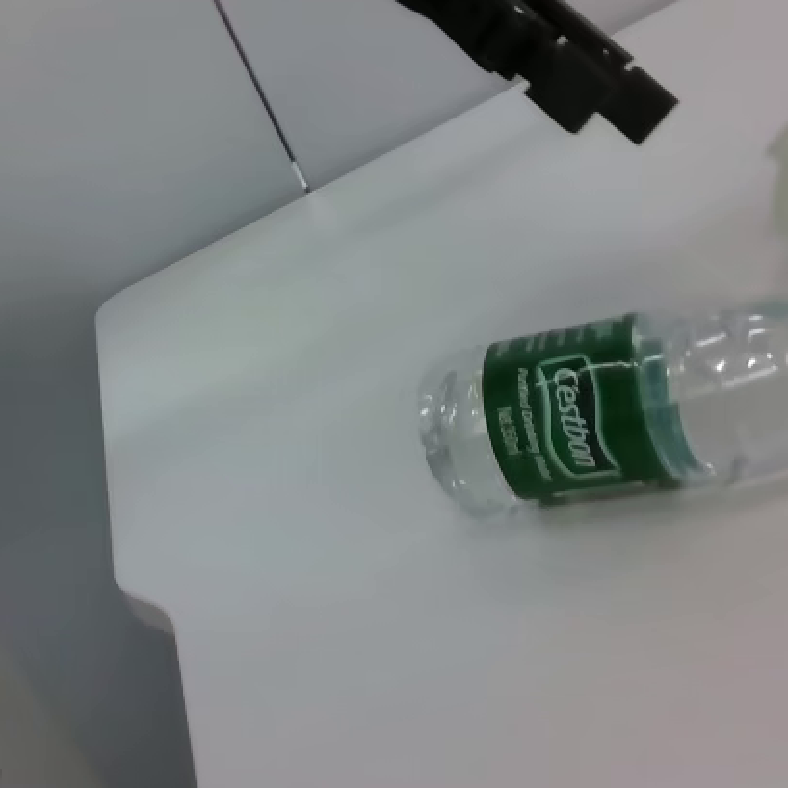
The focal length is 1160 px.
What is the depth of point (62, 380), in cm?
92.1
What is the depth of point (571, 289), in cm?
57.6
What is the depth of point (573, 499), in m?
0.435
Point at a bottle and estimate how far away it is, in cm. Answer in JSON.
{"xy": [611, 405], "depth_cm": 39.5}
